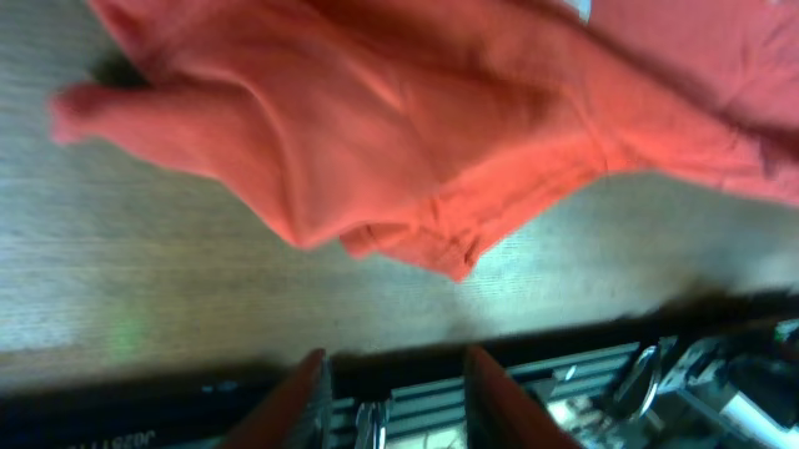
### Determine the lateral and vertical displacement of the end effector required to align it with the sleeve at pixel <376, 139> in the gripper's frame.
left 0.8 cm; up 3.5 cm

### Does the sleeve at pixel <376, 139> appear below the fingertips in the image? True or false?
false

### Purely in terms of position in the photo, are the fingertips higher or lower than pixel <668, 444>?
higher

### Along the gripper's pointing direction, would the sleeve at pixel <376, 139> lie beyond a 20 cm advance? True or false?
false

